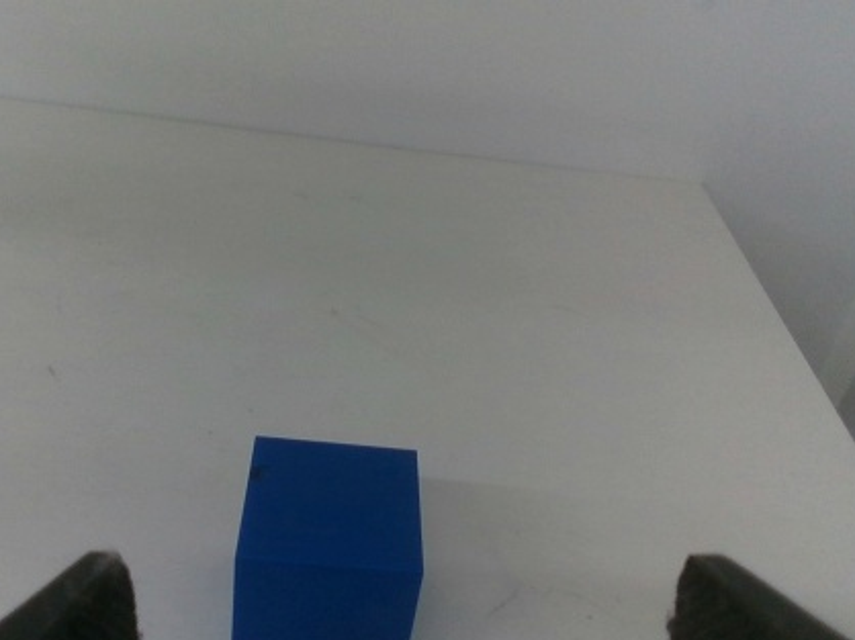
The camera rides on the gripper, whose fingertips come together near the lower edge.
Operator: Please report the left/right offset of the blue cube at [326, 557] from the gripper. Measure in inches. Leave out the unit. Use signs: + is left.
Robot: +0.6
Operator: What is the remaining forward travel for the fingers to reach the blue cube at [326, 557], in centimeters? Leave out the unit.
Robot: 10.8
